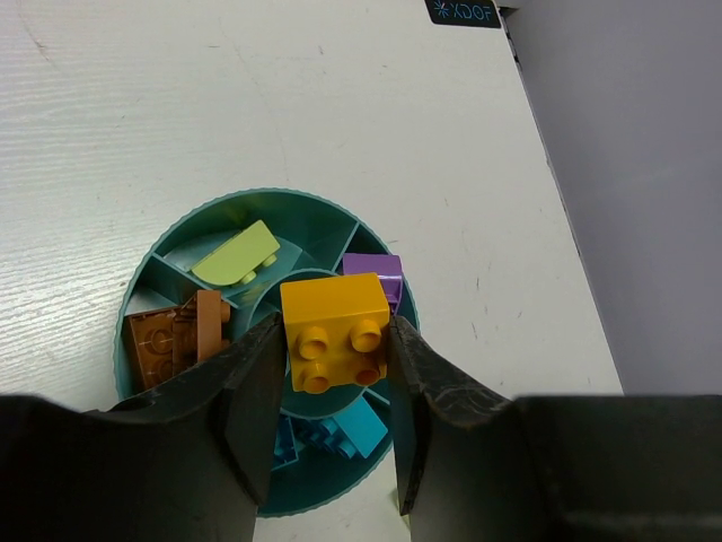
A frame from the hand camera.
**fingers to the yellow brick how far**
1.4 cm.

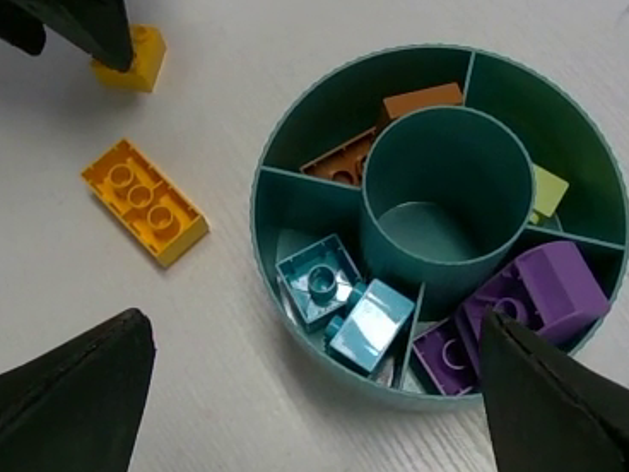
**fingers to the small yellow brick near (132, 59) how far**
27.1 cm.

